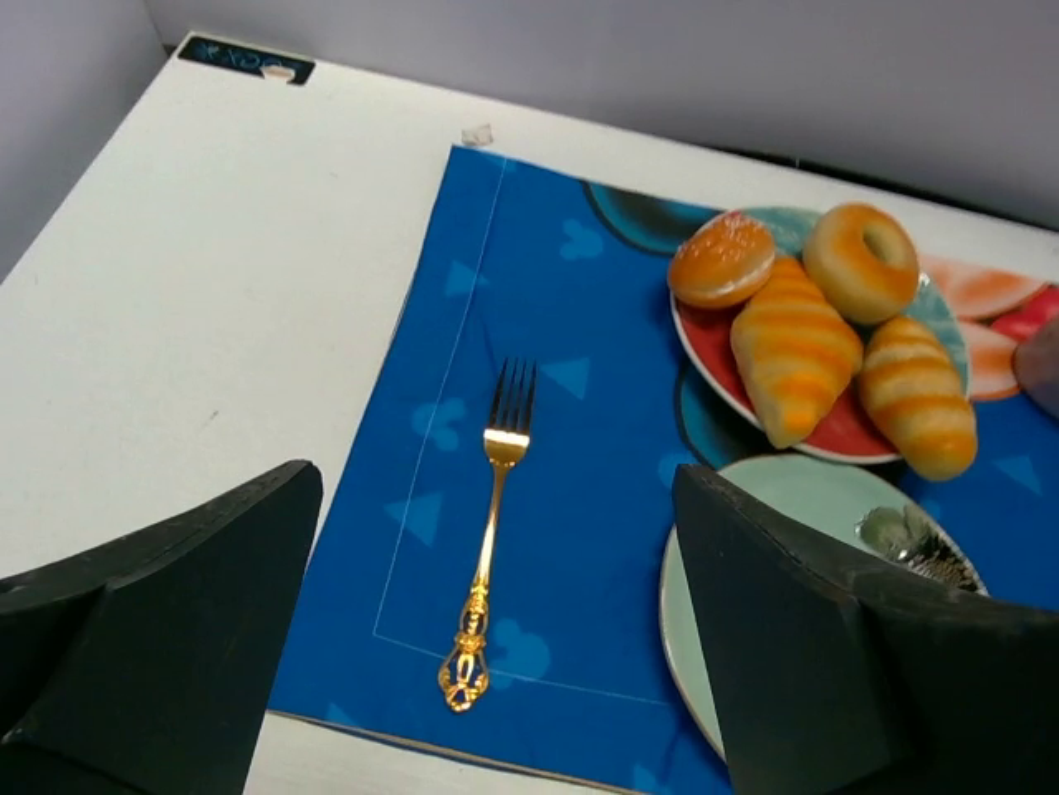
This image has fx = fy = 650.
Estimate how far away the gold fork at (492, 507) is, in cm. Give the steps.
Real size ~ 21.3 cm
Opposite edges: (457, 713), (518, 362)
Apparent size = sqrt((518 - 457)**2 + (713 - 362)**2) = 356 px
Distance from the camera = focal length * real size / apparent size = 650 * 21.3 / 356 = 38.9 cm
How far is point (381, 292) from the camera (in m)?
0.451
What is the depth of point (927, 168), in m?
0.569
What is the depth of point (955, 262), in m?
0.515
